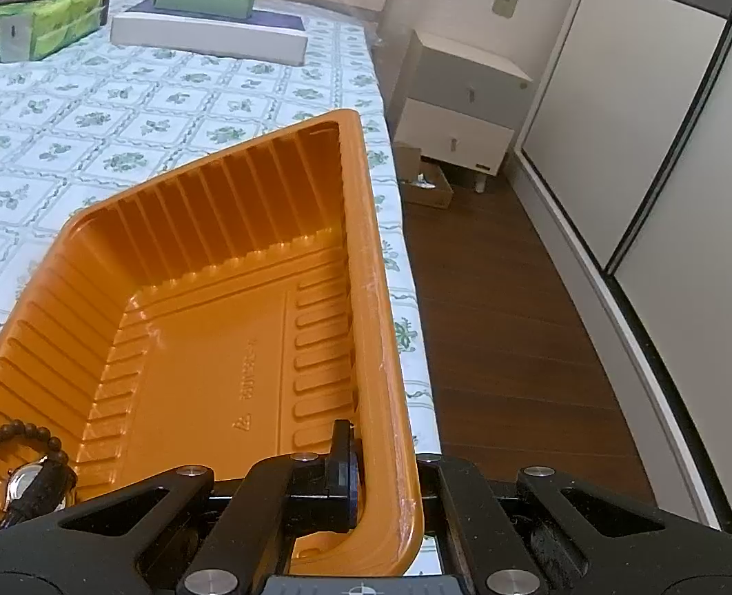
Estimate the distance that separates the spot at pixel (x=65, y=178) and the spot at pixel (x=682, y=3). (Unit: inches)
58.5 inches
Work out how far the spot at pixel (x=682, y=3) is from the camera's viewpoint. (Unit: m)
1.046 meters
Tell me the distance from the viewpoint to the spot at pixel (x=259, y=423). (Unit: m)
0.205 meters
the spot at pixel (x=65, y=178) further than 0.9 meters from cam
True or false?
False
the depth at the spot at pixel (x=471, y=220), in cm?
169.4 centimeters
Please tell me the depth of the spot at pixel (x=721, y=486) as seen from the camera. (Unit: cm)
82.0 centimeters
